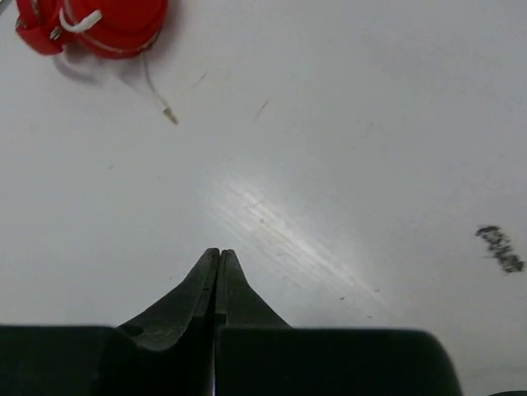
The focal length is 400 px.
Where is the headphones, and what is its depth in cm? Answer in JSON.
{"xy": [108, 10], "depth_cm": 30.1}
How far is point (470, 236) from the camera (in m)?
0.217
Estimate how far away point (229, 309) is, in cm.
8.8
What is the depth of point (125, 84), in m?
0.351
